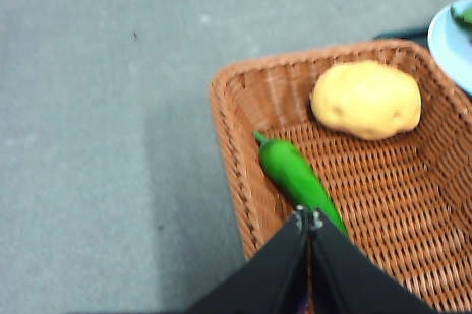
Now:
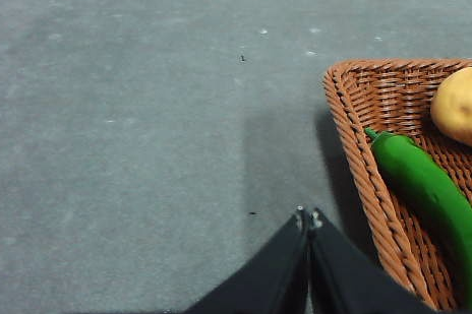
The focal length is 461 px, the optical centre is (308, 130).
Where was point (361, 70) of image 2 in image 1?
[245, 73]
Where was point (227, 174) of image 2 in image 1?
[134, 187]
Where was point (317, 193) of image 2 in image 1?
[219, 196]
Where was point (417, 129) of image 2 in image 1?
[304, 113]
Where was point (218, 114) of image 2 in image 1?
[117, 116]
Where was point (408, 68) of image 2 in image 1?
[290, 64]
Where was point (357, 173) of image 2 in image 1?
[237, 209]
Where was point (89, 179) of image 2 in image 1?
[4, 215]
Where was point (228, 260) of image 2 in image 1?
[143, 279]
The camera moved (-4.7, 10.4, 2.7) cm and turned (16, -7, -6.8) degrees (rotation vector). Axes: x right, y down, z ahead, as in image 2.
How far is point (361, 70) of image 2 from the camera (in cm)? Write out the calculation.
In image 1: (245, 73)
Lens distortion: small
Corrected for the turn = (245, 73) rotated by (-16, 7, 6.8) degrees = (301, 199)
Shift in y = 199 − 70 = 129 px
Pixels from centre = 199 − 130 = 69 px
Depth = (focal length × move down − pixels from centre × move ahead) ÷ shift = (461 × 10.4 − 69 × 2.7) ÷ 129 = (4794.4 − 186.3) ÷ 129 = 4608.1 ÷ 129 = 35.7 cm
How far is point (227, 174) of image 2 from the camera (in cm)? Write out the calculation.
In image 1: (134, 187)
Lens distortion: small
Corrected for the turn = (134, 187) rotated by (-16, 7, 6.8) degrees = (173, 302)
Shift in y = 302 − 174 = 128 px
Pixels from centre = 302 − 130 = 172 px
Depth = (focal length × move down − pixels from centre × move ahead) ÷ shift = (461 × 10.4 − 172 × 2.7) ÷ 128 = (4794.4 − 464.4) ÷ 128 = 4330 ÷ 128 = 33.8 cm
